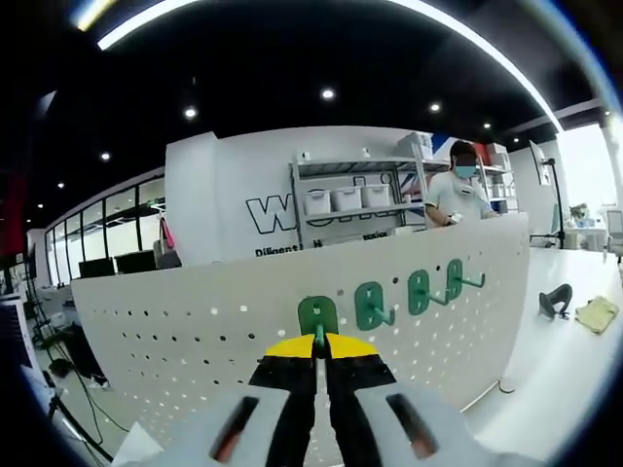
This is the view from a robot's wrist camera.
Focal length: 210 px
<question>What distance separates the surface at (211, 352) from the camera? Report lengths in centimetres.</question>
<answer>14.5 centimetres</answer>
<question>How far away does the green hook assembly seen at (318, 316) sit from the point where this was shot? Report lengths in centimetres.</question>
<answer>12.5 centimetres</answer>
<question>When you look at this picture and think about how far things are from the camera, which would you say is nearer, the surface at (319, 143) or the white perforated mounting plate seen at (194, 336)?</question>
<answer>The white perforated mounting plate seen at (194, 336)</answer>
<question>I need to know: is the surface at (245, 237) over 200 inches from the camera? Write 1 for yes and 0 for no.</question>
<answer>0</answer>
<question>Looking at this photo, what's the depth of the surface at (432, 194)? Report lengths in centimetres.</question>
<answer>142.6 centimetres</answer>
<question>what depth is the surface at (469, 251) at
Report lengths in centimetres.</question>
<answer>18.3 centimetres</answer>
